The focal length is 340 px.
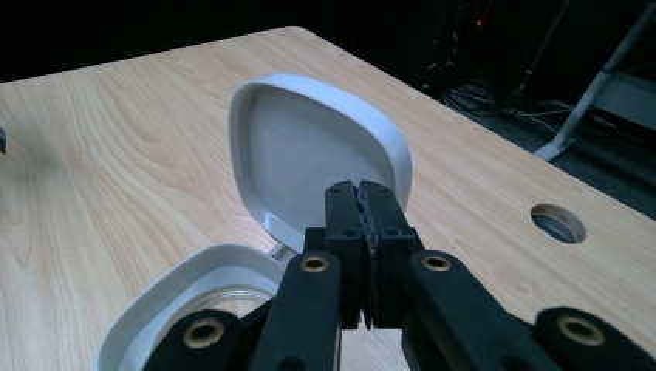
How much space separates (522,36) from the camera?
5.382 ft

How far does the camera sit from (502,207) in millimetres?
330

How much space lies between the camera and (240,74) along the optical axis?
486 mm

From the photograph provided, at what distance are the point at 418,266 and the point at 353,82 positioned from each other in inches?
18.11

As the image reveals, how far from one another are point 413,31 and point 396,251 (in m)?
1.593

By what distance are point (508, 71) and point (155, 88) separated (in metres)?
1.832

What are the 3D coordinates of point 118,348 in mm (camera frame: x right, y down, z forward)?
(-77, 61, 123)

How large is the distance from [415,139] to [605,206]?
204 mm

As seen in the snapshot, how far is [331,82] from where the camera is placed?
1.611ft

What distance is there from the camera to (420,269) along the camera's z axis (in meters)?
0.067

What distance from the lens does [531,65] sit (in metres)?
1.799

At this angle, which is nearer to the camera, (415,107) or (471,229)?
(471,229)

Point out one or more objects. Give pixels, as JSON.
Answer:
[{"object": "lid", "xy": [322, 152]}]

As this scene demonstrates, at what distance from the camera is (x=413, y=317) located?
0.238ft

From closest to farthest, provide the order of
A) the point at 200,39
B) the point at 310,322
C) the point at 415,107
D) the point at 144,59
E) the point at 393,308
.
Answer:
the point at 310,322, the point at 393,308, the point at 415,107, the point at 144,59, the point at 200,39

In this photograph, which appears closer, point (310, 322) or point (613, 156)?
point (310, 322)

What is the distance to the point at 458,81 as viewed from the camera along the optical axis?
1858 millimetres

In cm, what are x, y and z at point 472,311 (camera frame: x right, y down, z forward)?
(2.4, 2.1, 5.6)
